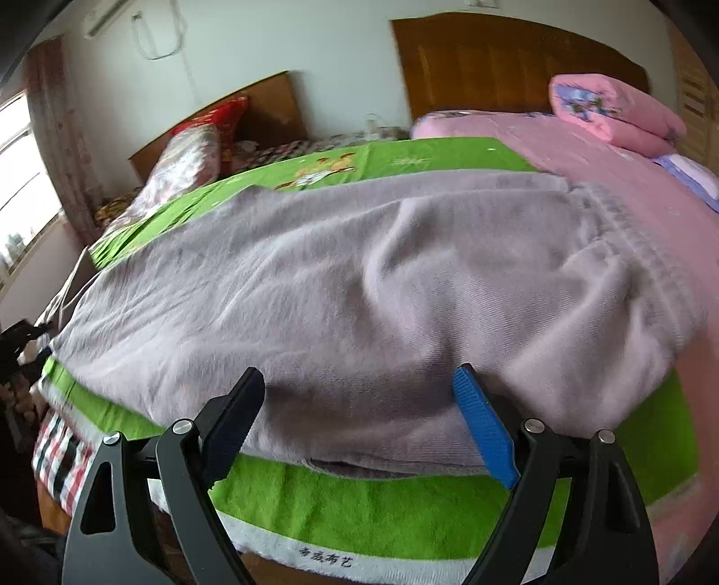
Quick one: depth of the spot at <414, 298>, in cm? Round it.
The distance between the lens and the spot at <414, 298> is 14 cm.
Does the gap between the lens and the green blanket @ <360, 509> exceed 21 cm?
no
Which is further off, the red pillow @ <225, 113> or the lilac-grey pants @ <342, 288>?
Of the red pillow @ <225, 113> and the lilac-grey pants @ <342, 288>, the more distant from the viewpoint is the red pillow.
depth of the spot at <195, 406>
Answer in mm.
In this image, the depth of the spot at <195, 406> is roughly 123 mm.
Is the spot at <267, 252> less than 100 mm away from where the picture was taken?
no
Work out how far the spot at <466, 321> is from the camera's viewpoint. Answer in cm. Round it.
The spot at <466, 321> is at a depth of 13 cm.
